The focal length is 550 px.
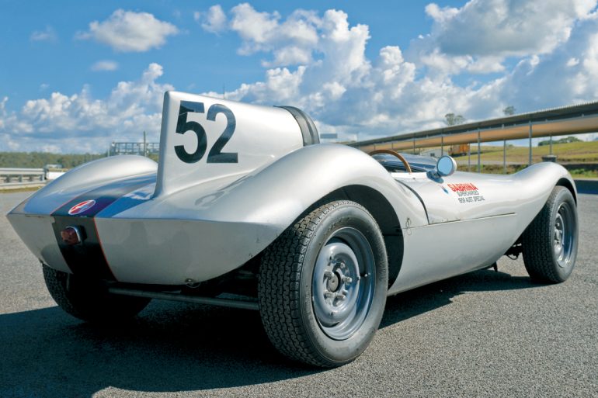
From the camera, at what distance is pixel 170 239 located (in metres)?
2.53

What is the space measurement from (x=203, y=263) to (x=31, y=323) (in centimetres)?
185

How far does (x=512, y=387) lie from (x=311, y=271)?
1.04 metres

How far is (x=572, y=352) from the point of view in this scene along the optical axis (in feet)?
9.78

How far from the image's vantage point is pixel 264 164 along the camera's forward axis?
3123 millimetres

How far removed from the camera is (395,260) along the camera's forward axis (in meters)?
3.33

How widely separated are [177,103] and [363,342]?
157cm

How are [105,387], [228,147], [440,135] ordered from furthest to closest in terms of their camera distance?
[440,135]
[228,147]
[105,387]

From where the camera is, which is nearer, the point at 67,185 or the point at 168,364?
the point at 168,364

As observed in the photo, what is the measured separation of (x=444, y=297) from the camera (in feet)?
14.2

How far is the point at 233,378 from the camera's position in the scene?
2623 millimetres

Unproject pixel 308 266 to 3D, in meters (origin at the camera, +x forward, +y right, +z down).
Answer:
(2.58, 0.05, 0.32)

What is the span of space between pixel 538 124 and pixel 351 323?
2663 centimetres

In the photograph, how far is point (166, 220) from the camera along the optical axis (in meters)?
2.51

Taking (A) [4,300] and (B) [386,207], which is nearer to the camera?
(B) [386,207]

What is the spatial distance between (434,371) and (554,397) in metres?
0.53

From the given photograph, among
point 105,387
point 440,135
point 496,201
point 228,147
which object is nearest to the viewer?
point 105,387

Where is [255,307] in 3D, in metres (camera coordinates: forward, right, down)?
(2.71, -0.21, 0.53)

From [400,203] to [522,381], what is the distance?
3.78 feet

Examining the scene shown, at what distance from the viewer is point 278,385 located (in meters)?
2.51

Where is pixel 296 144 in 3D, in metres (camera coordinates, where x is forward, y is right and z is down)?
(3.33, -0.02, -0.33)

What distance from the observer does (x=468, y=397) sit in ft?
7.71

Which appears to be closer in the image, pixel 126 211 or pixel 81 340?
pixel 126 211
